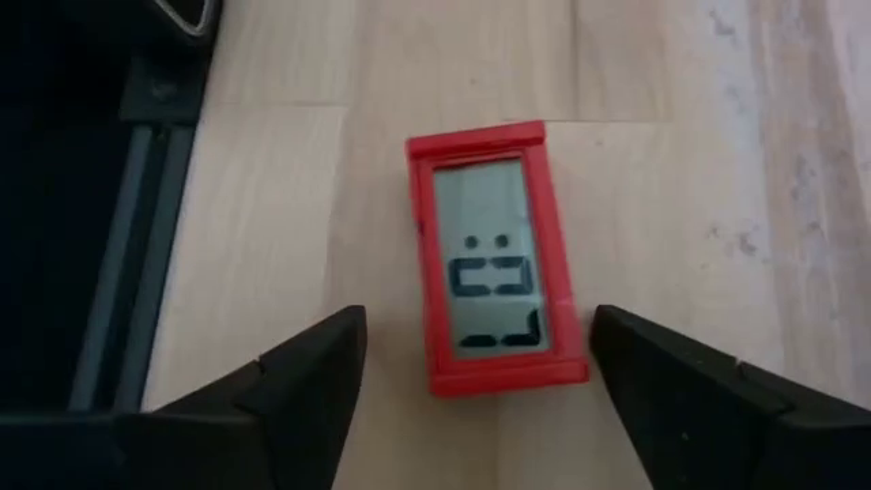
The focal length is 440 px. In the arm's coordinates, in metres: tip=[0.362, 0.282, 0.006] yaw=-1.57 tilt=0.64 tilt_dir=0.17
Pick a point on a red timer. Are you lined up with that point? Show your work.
Red timer: at (493, 256)
Where the gripper would land, going straight down: (479, 323)
Gap right in the image ≈ 0.004 m
Gap up in the image ≈ 0.015 m
Image right, in the arm's axes = (cos(yaw), sin(yaw)) = (cos(-1.57), sin(-1.57)) = (0.001, -1.000)
Image up, in the arm's axes = (-sin(yaw), cos(yaw)) = (1.000, 0.001)
Move = gap right · image right + gap up · image up = 0.004 · (0.001, -1.000) + 0.015 · (1.000, 0.001) = (0.015, -0.004) m
Goal = tip + move = (0.362, 0.282) + (0.015, -0.004) = (0.377, 0.278) m
Length of the move = √(0.015² + (-0.004)²) = 0.016 m
Lined up (within 0.02 m)? 0.016 < 0.02, so yes
